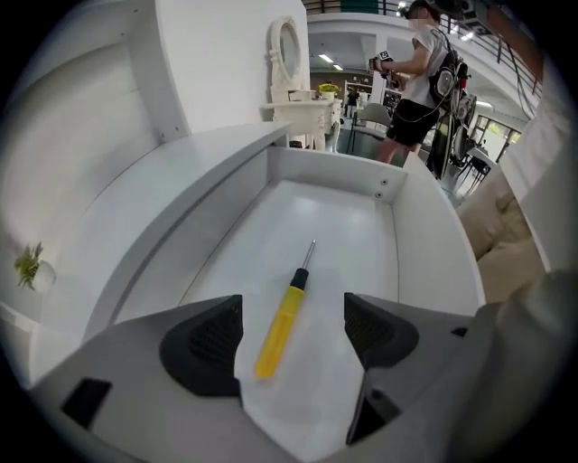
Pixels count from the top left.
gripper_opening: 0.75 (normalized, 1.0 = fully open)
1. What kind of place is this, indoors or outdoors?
indoors, large open room
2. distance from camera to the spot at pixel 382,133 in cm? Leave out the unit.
126.7
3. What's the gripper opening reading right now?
0.75 (normalized)
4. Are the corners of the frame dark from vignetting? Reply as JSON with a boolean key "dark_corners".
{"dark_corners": true}
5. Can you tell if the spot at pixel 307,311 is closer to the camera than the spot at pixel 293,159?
yep
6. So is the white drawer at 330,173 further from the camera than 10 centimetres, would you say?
yep
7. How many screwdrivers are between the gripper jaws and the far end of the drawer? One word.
One
